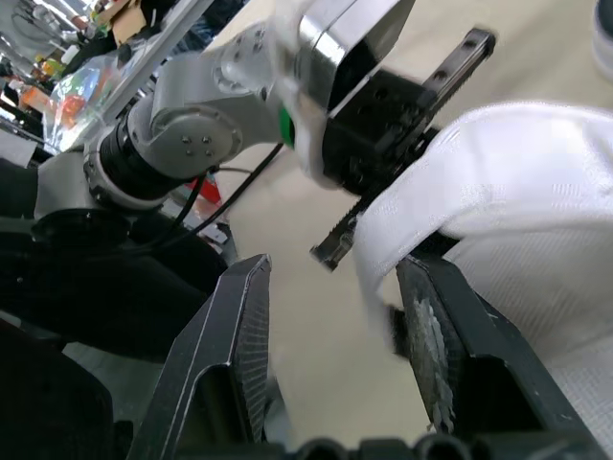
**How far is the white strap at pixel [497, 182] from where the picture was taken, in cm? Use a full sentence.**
In camera coordinates, the white strap at pixel [497, 182] has a depth of 8.5 cm.

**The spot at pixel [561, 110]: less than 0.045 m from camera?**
Nope.

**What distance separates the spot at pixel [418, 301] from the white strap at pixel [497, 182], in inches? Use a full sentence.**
A string stretched from the spot at pixel [418, 301] to the white strap at pixel [497, 182] would measure 1.3 in.

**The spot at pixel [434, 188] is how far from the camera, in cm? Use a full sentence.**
Measured from the camera, the spot at pixel [434, 188] is 9.0 cm away.

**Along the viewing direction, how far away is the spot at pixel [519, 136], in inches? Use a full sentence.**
The spot at pixel [519, 136] appears at a camera distance of 3.4 in.

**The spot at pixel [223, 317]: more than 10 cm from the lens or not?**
Nope.

